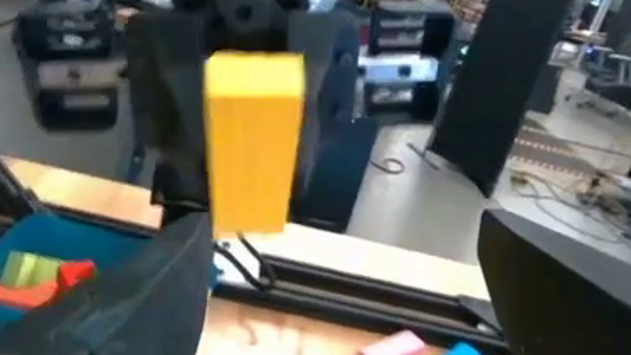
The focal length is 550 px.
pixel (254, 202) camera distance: 16.9 centimetres
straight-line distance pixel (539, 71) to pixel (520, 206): 83.8 centimetres
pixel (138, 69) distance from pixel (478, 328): 51.8 centimetres
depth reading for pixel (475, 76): 352.6 centimetres
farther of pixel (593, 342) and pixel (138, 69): pixel (138, 69)
